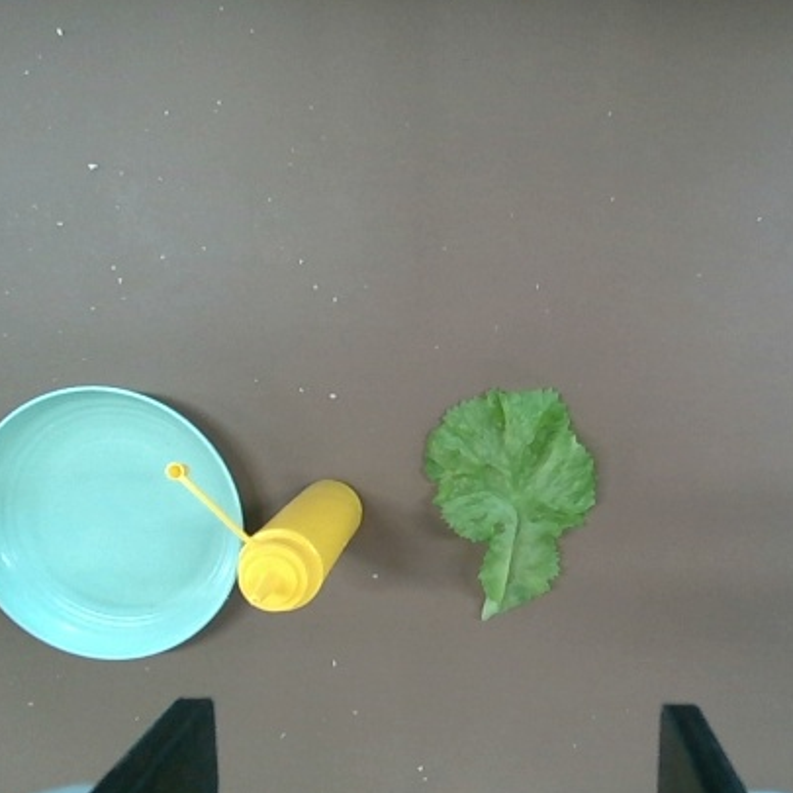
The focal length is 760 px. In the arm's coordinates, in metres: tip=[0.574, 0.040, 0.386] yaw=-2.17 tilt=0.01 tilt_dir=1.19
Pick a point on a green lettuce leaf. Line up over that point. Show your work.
Green lettuce leaf: at (513, 488)
Spot straight below the gripper: (480, 467)
Offset right in the image ≈ 0.023 m
Offset up in the image ≈ -0.016 m
Image right, in the arm's axes = (cos(yaw), sin(yaw)) = (cos(-2.17), sin(-2.17)) = (-0.564, -0.826)
Image up, in the arm's axes = (-sin(yaw), cos(yaw)) = (0.826, -0.564)
Move = offset right × image right + offset up × image up = 0.023 × (-0.564, -0.826) + (-0.016) × (0.826, -0.564) = (-0.026, -0.010) m
Goal = tip + move = (0.574, 0.040) + (-0.026, -0.010) = (0.548, 0.030) m
Distance to move = √((-0.026)² + (-0.010)²) = 0.028 m
Already lined up (within 0.02 m)? 0.028 ≥ 0.02, so no
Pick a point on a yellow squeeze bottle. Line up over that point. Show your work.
Yellow squeeze bottle: at (304, 547)
Spot straight below the gripper: (480, 467)
Offset right in the image ≈ -0.094 m
Offset up in the image ≈ -0.023 m
Image right, in the arm's axes = (cos(yaw), sin(yaw)) = (cos(-2.17), sin(-2.17)) = (-0.564, -0.826)
Image up, in the arm's axes = (-sin(yaw), cos(yaw)) = (0.826, -0.564)
Move = offset right × image right + offset up × image up = -0.094 × (-0.564, -0.826) + (-0.023) × (0.826, -0.564) = (0.034, 0.091) m
Goal = tip + move = (0.574, 0.040) + (0.034, 0.091) = (0.608, 0.131) m
Distance to move = √(0.034² + 0.091²) = 0.097 m
Already lined up (within 0.02 m)? 0.097 ≥ 0.02, so no
